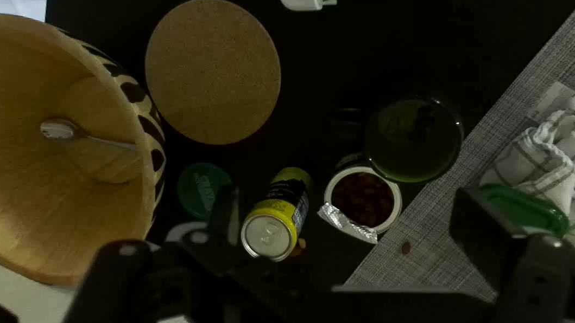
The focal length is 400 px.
What is the direct line distance between the silver spoon at (58,129) and point (299,14), in cm?
Answer:
37.2 cm.
What is the direct line distance between the open foil-lidded tub at (364,198) and point (44,60), in cm?
Answer:
42.2 cm.
What is the direct line distance between point (229,256) and point (501,44), in cm?
Answer:
43.7 cm.
What is the direct line distance between the yellow-black can at (278,215) and point (370,304), in cm?
Answer:
29.9 cm.
What is the direct line distance between point (171,17) and point (300,66), in cm?
Answer:
17.4 cm.
What distance is the open foil-lidded tub at (364,198) from the camera at, in cm?
Answer:
47.2 cm.
distance camera the silver spoon at (58,129)
[cm]
Answer:
55.2 cm.
depth from camera for the yellow-black can at (278,215)
[cm]
Answer:
39.0 cm.
